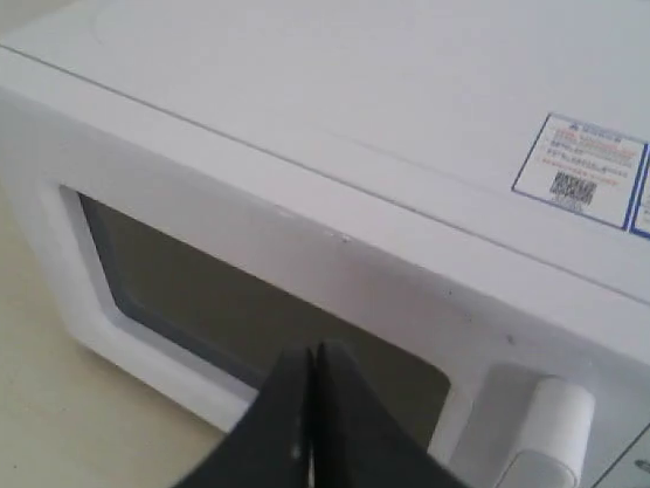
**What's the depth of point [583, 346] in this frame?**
0.195 m.

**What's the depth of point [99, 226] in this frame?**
0.349 m.

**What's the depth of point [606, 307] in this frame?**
0.203 m.

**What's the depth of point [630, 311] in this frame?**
0.202 m.

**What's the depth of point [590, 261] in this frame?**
0.217 m.

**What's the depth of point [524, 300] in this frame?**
0.204 m.

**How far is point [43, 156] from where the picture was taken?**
0.303 m.

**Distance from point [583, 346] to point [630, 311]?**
0.023 m.

